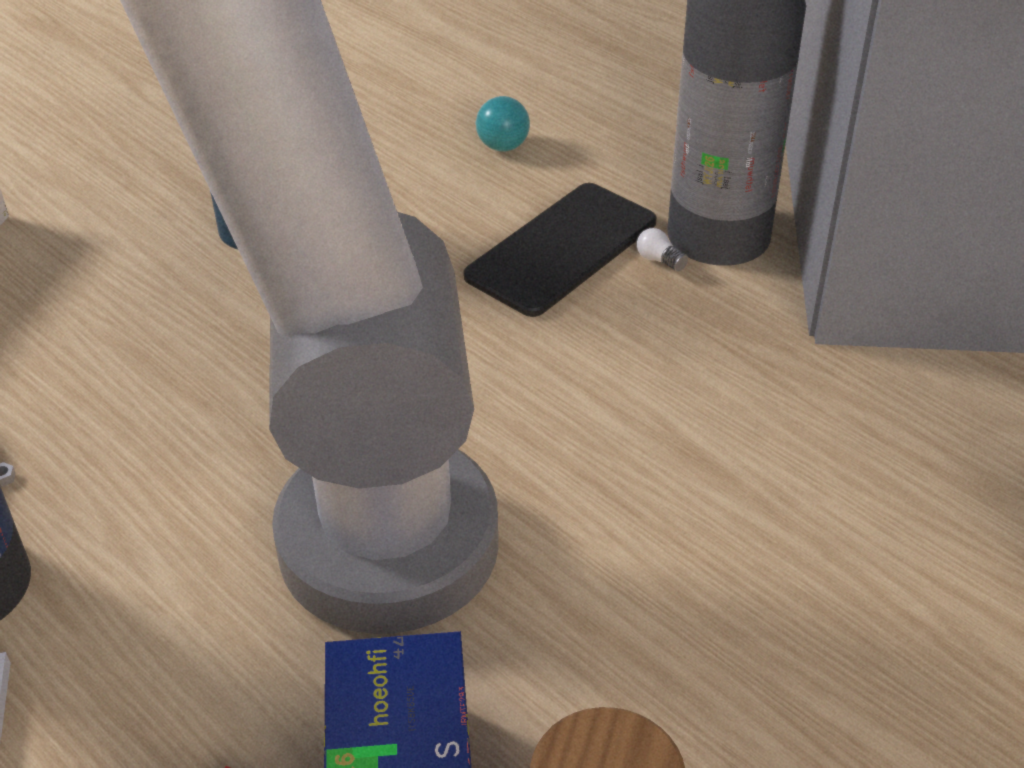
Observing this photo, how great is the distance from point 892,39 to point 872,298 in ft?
0.619

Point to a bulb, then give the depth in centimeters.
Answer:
(660, 249), 97.7 centimeters

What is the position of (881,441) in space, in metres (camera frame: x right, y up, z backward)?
(0.231, -0.036, -0.863)

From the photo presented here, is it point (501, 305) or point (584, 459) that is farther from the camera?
point (501, 305)

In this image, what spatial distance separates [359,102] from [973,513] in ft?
1.985

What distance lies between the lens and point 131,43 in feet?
4.010

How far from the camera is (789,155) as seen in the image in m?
1.074

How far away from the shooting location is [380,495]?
71.8 cm

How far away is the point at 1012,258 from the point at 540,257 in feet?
1.039

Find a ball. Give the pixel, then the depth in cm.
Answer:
[502,123], 106.5 cm

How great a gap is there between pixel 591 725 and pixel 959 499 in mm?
368

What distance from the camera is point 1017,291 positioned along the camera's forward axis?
88.6 cm

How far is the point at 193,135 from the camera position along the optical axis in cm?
57.2

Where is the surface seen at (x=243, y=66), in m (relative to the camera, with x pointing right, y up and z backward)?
(-0.105, 0.124, -0.538)

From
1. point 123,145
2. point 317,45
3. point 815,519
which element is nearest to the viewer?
point 317,45

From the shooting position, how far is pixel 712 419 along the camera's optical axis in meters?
0.878

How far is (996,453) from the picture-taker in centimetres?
85.5

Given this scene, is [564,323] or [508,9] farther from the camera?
[508,9]

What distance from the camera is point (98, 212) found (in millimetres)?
1042
